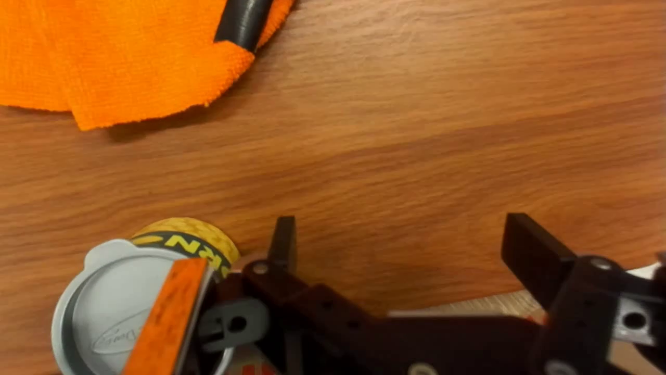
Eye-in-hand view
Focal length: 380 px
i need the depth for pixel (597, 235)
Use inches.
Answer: 9.2 in or so.
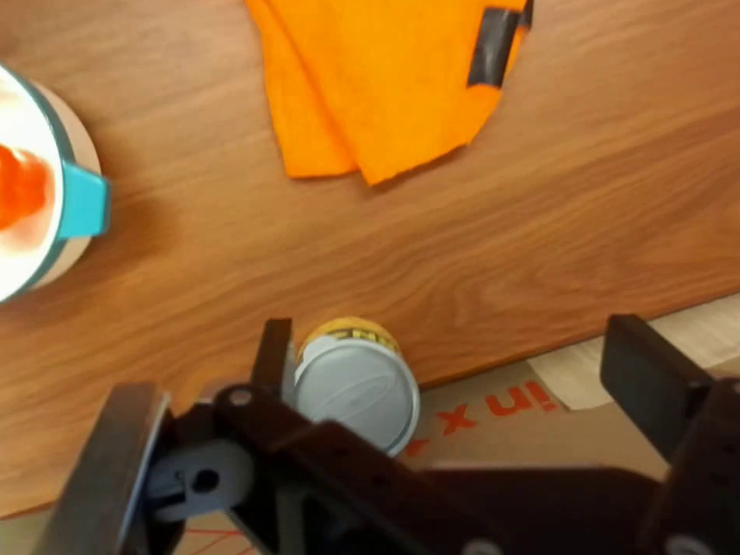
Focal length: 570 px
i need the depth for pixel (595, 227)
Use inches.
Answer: 13.0 in or so.
